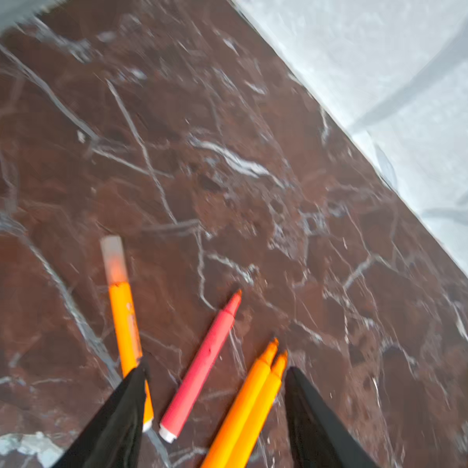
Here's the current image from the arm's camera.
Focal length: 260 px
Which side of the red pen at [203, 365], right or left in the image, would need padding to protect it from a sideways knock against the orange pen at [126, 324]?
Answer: left
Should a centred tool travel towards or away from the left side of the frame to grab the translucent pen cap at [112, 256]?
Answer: towards
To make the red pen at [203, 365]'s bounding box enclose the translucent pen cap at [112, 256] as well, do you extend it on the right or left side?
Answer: left
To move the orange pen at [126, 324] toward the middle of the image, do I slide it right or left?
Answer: right
